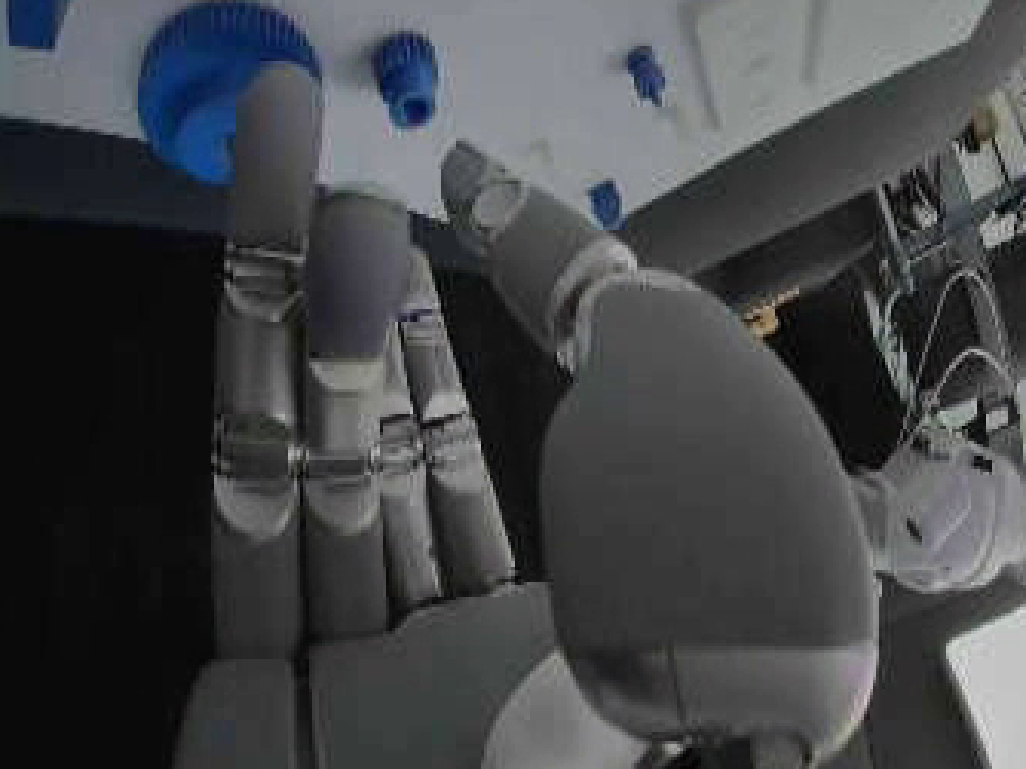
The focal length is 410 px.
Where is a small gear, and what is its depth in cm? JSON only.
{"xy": [405, 78], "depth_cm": 11.4}
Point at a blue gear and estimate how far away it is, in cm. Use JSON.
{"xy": [218, 78], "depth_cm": 8.6}
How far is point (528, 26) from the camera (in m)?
0.130
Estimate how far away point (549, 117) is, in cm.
18.3
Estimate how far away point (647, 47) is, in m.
0.153
